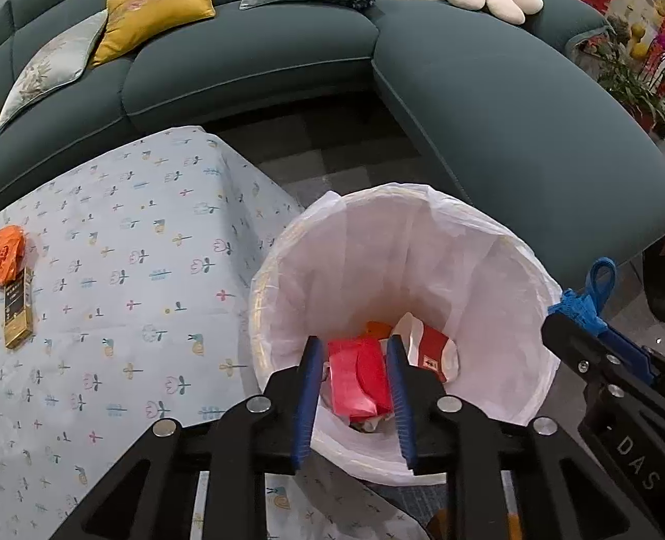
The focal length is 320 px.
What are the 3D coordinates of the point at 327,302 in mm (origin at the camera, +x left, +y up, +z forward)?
(6, -39, 384)

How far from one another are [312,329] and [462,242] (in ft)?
0.648

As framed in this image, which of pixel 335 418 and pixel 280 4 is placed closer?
pixel 335 418

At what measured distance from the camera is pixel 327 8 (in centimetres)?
69.2

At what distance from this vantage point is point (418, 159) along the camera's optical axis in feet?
3.157

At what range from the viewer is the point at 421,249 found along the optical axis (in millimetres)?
337

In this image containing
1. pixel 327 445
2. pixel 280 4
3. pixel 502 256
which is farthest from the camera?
pixel 280 4

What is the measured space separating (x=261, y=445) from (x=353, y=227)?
0.829 feet

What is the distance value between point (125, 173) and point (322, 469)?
0.433 meters

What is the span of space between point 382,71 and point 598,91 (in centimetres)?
64.7

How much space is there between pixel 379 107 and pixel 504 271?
1013mm

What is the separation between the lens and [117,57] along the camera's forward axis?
2.106 ft

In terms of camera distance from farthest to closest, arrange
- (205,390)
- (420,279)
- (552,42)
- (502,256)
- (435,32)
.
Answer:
(552,42) → (435,32) → (420,279) → (502,256) → (205,390)

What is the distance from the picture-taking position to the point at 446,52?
575mm

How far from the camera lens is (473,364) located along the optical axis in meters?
0.349

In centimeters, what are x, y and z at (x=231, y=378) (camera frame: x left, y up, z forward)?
(8.0, -8.5, 23.1)

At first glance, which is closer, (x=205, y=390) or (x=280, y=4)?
(x=205, y=390)

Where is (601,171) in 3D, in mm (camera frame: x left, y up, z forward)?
(-512, 187, 424)

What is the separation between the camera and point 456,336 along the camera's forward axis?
1.251ft

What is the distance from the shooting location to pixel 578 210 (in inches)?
15.56

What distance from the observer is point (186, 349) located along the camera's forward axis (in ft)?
0.792

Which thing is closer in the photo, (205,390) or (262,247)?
(205,390)

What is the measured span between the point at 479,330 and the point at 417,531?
10.11 inches
